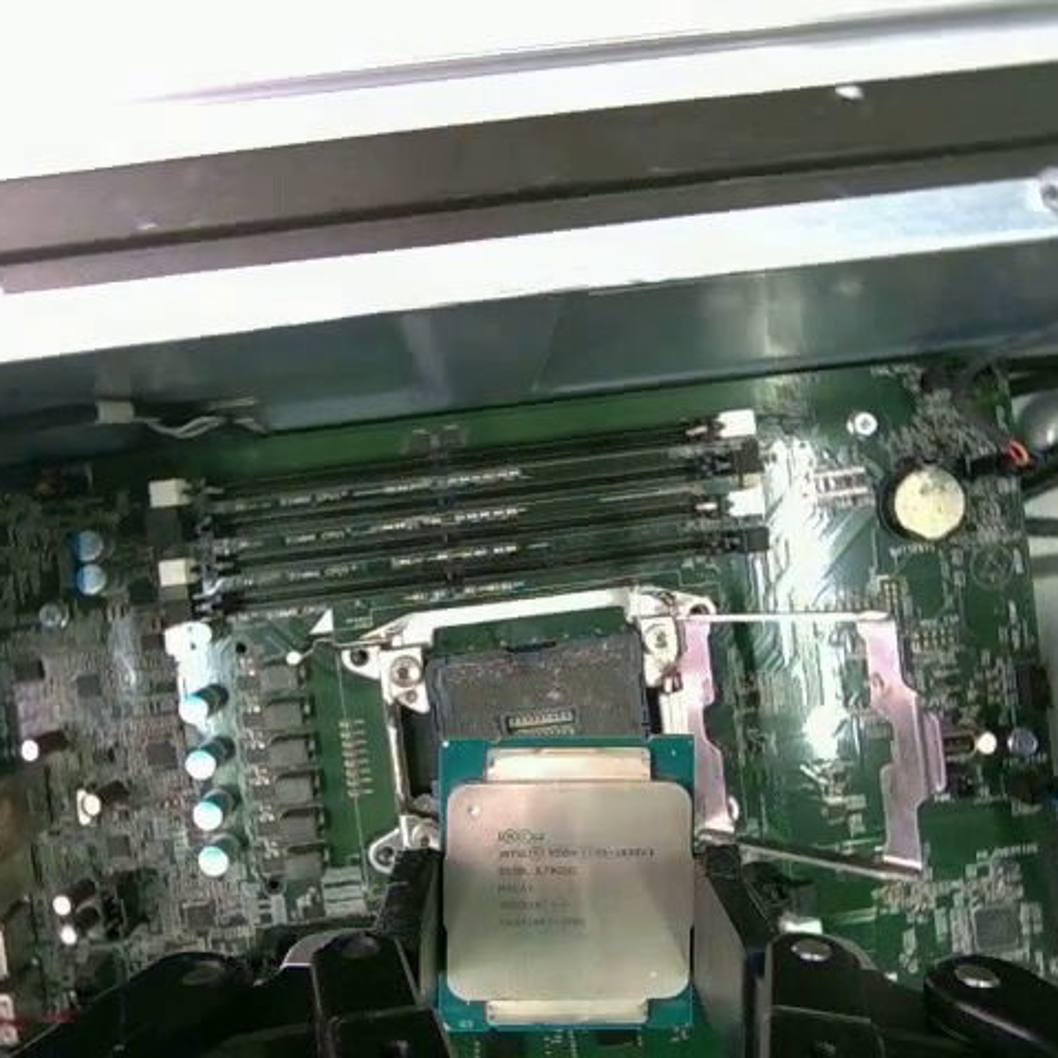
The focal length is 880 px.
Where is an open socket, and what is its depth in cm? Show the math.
Pixel: (527, 702)
Opposite edges: (431, 691), (642, 680)
Size in pixels = √((642 - 431)² + (691 - 680)²) = 211 px
Real size ≈ 5.8 cm
Distance = focal length × real size / size in pixels = 880 × 5.8 / 211 = 24.2 cm
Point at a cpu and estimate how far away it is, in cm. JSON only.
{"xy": [569, 915], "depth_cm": 15.1}
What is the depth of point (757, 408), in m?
0.243
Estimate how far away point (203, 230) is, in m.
0.089
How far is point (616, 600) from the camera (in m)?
0.241
